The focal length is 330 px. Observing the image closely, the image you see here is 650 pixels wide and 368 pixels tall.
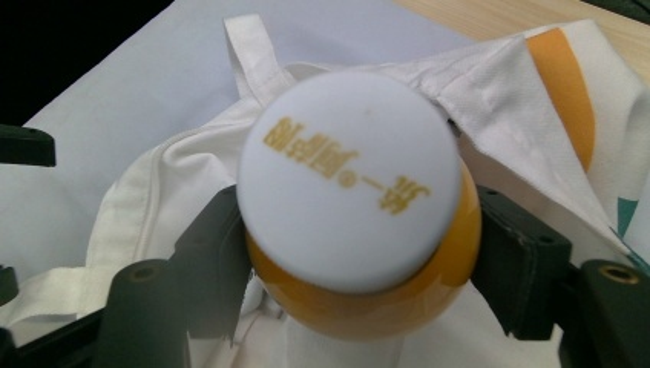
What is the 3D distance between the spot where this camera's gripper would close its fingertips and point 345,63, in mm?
196

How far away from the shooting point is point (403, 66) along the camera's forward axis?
15.2 centimetres

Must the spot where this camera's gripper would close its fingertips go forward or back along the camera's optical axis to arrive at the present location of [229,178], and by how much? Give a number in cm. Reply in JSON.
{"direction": "forward", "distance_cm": 6.9}

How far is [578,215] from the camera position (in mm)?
109

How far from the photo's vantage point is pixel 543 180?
0.114 meters

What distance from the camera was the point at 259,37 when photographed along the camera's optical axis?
0.674 ft

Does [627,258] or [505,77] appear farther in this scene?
[505,77]

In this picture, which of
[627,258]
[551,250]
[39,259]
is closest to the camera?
[551,250]

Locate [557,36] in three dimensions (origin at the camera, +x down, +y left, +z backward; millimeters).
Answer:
(-74, -116, -163)

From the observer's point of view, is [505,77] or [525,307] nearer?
[525,307]

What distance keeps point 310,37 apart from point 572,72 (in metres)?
0.204

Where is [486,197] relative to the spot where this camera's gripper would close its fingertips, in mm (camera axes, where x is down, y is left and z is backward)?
(-5, -37, 18)

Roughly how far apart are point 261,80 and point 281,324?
0.137m

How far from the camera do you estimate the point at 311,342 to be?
15.6cm

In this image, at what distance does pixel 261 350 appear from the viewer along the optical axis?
0.168m

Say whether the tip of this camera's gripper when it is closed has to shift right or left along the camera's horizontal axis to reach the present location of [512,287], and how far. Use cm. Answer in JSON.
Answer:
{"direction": "right", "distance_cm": 3.3}

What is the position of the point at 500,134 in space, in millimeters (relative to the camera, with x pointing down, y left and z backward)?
(-19, -66, -123)

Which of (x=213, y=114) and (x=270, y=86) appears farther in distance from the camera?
(x=213, y=114)

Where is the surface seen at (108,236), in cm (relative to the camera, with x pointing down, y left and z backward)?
(3.0, 12.3, -18.8)

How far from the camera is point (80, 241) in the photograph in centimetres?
26.8

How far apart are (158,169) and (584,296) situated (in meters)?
0.187

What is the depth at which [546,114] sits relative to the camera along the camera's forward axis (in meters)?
0.138

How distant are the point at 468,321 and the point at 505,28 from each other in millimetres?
248

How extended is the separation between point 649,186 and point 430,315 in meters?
0.218

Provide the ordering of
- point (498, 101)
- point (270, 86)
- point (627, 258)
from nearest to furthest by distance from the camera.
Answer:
point (627, 258) < point (498, 101) < point (270, 86)

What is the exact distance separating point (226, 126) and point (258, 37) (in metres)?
0.061

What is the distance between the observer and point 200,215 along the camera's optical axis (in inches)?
3.29
